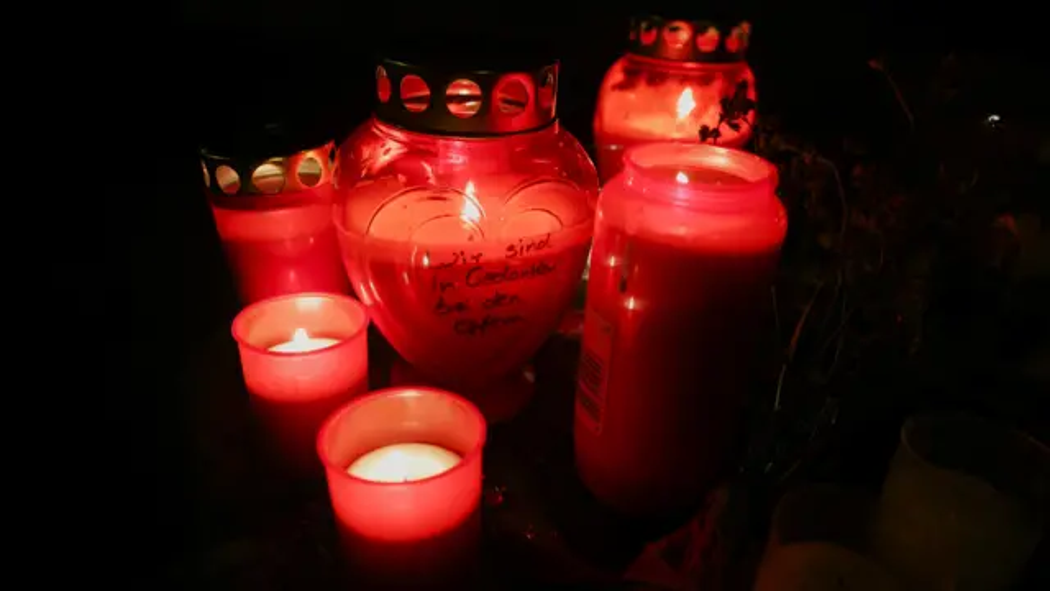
Edge to edge, the red glass candle holder at pixel (673,320) spans 0.070 meters.
At its longest, the metal candle lid at pixel (466,92) measures roughly 0.070 meters.
distance from the red tealight in plastic cup at pixel (301,366) to the red glass candle holder at pixel (673,320) is roughly 0.154 meters
The estimated width of the red tealight in plastic cup at pixel (301,366) is 0.053 meters.
At its longest, the red glass candle holder at pixel (673,320) measures roughly 0.144 meters.
